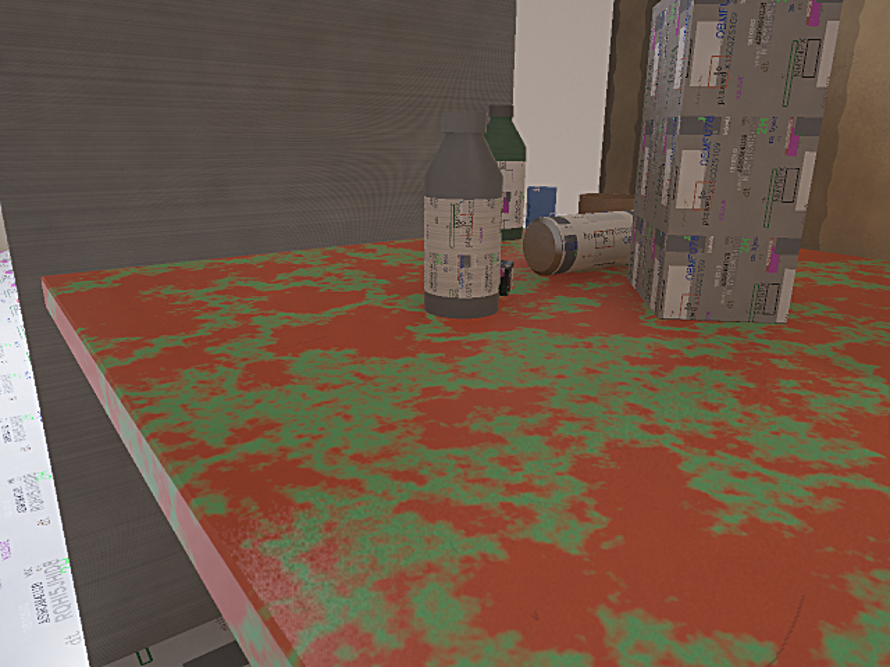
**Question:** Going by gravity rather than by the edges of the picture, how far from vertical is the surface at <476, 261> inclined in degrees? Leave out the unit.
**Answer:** 0

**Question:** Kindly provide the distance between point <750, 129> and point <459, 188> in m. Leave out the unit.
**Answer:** 0.189

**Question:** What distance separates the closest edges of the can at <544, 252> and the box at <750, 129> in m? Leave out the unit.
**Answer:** 0.028

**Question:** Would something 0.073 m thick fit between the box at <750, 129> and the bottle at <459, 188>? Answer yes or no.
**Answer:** yes

